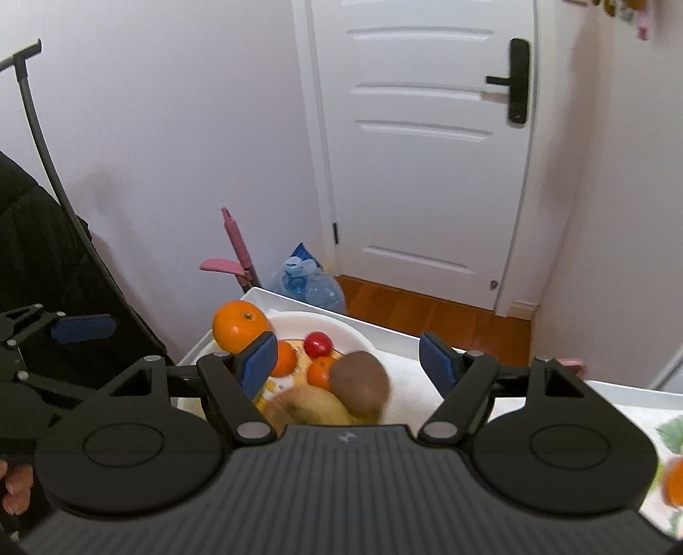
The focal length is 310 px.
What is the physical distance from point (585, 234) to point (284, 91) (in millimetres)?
1097

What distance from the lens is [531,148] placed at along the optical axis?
0.870m

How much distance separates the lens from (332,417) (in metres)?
0.217

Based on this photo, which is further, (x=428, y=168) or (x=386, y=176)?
(x=386, y=176)

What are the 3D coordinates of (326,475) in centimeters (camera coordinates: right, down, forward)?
(-0.3, 3.6, 4.5)

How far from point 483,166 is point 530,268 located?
1.519 feet

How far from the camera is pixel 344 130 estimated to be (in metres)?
1.148

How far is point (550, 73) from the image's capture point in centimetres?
69.0

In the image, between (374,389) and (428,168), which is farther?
(428,168)

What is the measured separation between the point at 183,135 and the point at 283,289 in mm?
551

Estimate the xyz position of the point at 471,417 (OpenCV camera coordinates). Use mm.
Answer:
(28, 34, 61)

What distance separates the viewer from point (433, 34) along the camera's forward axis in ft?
2.607

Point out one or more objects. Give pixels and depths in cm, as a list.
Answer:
- fuzzy brown oval kiwi (360, 382): 24.7 cm

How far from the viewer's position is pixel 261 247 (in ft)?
3.666

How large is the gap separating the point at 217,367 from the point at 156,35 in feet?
2.727

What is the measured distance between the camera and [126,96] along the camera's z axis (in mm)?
518

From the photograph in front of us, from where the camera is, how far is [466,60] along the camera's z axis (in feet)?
2.631

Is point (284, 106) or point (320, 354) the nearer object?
point (320, 354)
